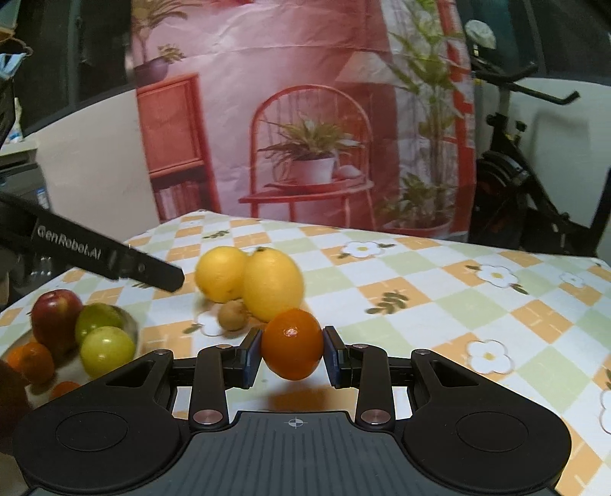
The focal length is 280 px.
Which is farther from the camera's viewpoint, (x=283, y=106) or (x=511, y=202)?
(x=511, y=202)

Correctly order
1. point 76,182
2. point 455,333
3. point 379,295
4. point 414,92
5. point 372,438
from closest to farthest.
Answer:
point 372,438 < point 455,333 < point 379,295 < point 414,92 < point 76,182

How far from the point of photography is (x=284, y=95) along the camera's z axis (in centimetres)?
75.0

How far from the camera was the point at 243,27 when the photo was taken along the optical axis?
0.626 metres

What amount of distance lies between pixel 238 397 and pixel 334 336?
3.66 inches

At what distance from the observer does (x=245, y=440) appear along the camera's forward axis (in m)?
0.050

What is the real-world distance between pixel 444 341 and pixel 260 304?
0.147 meters

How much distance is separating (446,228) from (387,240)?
0.845 meters

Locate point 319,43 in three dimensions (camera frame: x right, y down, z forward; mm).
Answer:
(83, -703, 689)

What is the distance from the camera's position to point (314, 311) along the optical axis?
0.255 m

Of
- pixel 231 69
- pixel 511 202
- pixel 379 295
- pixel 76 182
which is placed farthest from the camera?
pixel 76 182

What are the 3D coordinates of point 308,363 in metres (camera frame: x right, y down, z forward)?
(0.007, 0.045, 0.129)

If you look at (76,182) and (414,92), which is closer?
(414,92)

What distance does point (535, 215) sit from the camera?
784 mm

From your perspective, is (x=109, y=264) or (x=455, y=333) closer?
(x=109, y=264)

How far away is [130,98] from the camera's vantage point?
2.865 ft

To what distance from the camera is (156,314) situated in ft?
0.892

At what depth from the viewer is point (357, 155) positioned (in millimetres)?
875

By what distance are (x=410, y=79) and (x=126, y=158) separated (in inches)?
44.74

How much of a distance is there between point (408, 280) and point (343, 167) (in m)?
0.694

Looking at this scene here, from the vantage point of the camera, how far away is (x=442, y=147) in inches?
35.61

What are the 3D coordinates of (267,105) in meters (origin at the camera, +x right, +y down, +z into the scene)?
(-0.077, -0.488, 0.756)

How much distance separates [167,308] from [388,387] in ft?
0.873
